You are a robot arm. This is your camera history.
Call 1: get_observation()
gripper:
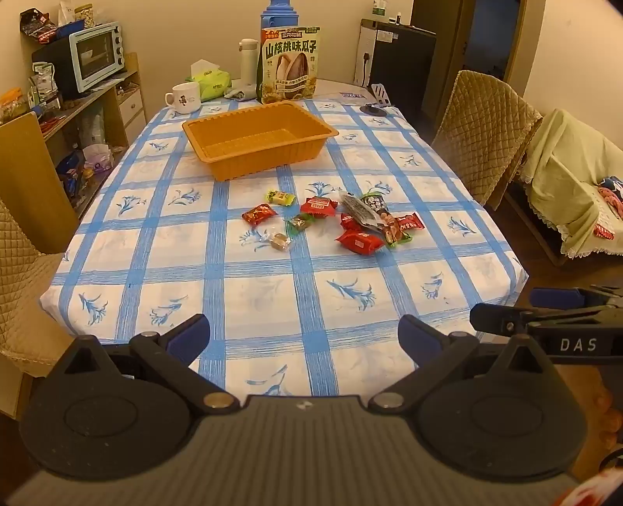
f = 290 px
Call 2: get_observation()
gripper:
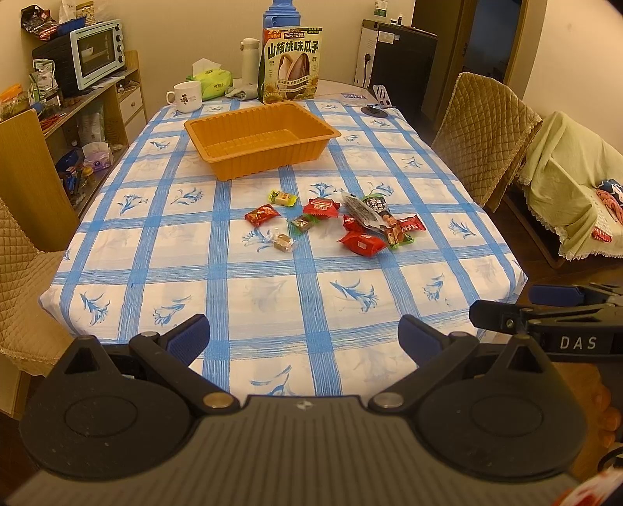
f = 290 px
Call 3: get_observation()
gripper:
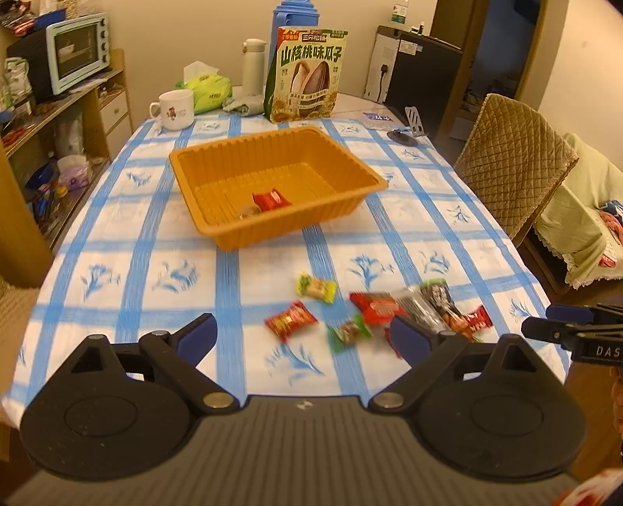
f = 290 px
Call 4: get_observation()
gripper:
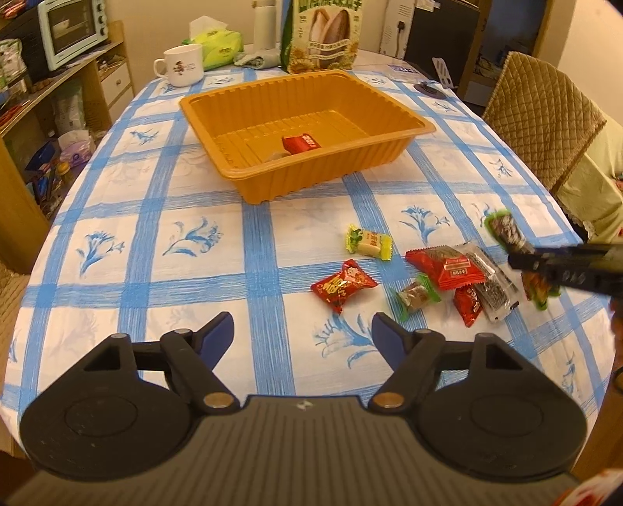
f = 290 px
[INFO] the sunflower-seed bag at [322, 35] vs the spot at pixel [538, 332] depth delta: 29.2 cm
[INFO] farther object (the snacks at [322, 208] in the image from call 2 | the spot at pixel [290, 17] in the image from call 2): The spot at pixel [290, 17] in the image from call 2
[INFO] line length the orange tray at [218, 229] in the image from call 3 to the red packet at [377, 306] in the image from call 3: 18.5 cm
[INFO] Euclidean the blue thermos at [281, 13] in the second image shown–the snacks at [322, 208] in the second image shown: 73.8 cm
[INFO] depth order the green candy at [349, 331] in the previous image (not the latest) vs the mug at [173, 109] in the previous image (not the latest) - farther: The mug
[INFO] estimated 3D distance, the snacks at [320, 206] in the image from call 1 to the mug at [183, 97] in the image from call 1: 59.8 cm
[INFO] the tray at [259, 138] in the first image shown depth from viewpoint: 63.9 cm
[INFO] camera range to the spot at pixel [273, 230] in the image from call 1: 43.5 cm
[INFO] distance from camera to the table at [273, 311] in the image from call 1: 33.9 cm
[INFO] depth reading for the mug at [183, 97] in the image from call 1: 71.1 cm
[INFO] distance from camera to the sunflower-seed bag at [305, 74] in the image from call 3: 60.3 cm
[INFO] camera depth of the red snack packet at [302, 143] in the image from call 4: 32.3 cm
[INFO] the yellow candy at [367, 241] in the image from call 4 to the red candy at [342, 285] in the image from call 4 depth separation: 3.7 cm
